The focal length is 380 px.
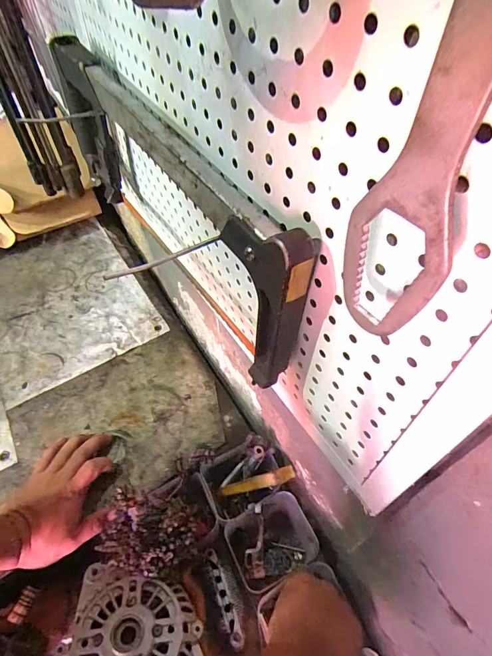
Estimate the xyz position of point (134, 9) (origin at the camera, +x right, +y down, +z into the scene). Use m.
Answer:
(-0.074, -0.213, 0.255)

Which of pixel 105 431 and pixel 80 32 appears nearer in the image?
pixel 80 32

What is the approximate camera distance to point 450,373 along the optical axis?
0.522 ft

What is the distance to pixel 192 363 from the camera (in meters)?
0.669

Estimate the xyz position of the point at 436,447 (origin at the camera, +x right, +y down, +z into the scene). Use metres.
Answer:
(0.093, 0.059, 0.188)

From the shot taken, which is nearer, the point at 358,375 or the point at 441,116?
the point at 441,116

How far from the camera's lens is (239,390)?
620 mm

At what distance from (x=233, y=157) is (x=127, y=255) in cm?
67.4

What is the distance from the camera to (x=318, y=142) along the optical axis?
0.534ft

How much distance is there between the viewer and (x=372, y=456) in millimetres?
247

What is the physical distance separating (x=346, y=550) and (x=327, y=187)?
0.450 m

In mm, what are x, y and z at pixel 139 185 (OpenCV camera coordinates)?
(-120, -161, 431)

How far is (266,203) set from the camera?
0.697ft

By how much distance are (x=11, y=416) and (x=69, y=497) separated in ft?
0.654

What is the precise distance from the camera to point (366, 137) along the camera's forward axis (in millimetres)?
141

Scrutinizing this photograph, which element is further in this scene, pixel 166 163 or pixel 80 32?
pixel 80 32

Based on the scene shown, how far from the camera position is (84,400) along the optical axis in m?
0.621

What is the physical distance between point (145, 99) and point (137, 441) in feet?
1.509

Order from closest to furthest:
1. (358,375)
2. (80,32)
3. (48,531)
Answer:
1. (358,375)
2. (80,32)
3. (48,531)

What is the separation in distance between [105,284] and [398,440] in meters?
0.691

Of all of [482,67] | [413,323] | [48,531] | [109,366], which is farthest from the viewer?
[109,366]

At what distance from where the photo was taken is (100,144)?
38.7cm

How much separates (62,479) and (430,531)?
1.467ft
